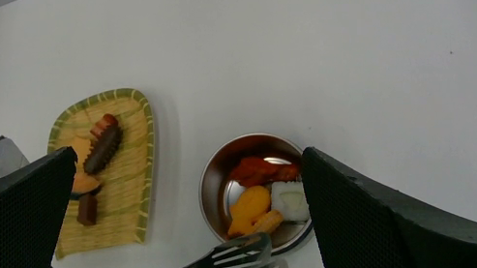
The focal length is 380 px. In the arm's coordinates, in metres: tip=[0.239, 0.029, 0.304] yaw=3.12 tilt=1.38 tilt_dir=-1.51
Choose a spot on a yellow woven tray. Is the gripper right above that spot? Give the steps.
Yellow woven tray: at (124, 195)
Going straight down, the gripper lands at: (291, 237)
Gap right in the image ≈ -0.203 m
Gap up in the image ≈ 0.065 m
Image right, in the arm's axes = (cos(yaw), sin(yaw)) = (cos(3.12), sin(3.12)) = (-1.000, 0.022)
Image up, in the arm's axes = (-sin(yaw), cos(yaw)) = (-0.022, -1.000)
Move = gap right * image right + gap up * image up = -0.203 * (-1.000, 0.022) + 0.065 * (-0.022, -1.000) = (0.202, -0.069) m
Goal = tip + move = (0.239, 0.029) + (0.202, -0.069) = (0.441, -0.040) m
Distance to move = sqrt(0.202^2 + (-0.069)^2) = 0.213 m
Lined up (within 0.02 m)? 0.213 >= 0.02, so no
